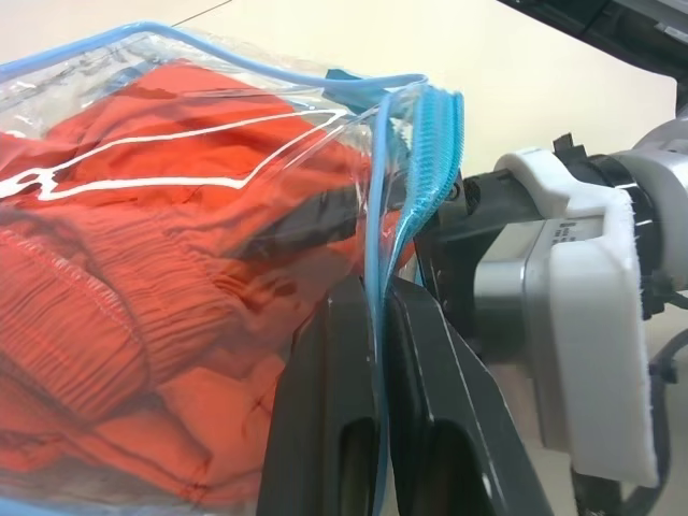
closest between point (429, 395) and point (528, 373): point (429, 395)
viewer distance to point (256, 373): 0.128 meters
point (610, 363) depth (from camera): 0.073 meters
